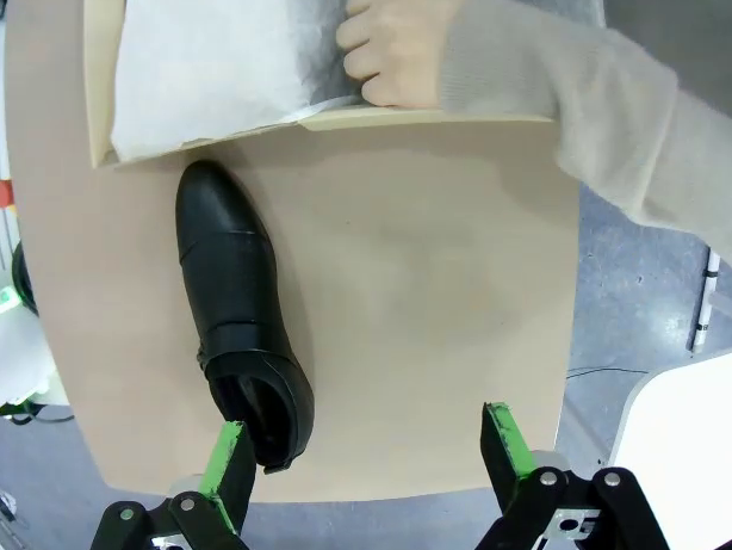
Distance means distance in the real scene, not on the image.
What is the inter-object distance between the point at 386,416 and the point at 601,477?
0.368 metres

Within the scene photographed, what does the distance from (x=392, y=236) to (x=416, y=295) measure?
0.060m

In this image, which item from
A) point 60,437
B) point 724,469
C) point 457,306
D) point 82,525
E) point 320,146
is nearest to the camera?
point 320,146

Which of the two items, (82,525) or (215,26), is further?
(82,525)

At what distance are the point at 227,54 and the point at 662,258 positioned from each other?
1.558m

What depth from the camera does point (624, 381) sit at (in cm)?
142.4

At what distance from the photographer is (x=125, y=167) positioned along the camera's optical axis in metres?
0.366

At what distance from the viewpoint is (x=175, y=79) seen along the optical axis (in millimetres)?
281

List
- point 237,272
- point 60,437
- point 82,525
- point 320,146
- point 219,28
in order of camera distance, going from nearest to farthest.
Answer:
point 219,28 < point 237,272 < point 320,146 < point 60,437 < point 82,525

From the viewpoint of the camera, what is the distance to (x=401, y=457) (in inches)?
17.91

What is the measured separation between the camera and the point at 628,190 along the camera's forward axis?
18.8 centimetres

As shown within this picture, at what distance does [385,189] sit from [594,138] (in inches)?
8.34

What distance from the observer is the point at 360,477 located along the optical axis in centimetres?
46.2

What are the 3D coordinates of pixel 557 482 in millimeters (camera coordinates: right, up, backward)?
(46, -50, -90)

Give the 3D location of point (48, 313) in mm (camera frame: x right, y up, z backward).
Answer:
(-369, -42, -408)

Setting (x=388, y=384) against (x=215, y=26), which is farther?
(x=388, y=384)

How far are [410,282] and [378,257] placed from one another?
38 millimetres

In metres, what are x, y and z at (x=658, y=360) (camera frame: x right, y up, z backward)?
(1.141, -0.328, -1.401)

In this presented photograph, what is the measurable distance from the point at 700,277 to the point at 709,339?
0.982ft

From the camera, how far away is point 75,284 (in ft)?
1.304

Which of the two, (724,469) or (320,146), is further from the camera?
(724,469)

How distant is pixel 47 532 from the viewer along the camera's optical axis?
1794 mm

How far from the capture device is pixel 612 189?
7.63 inches
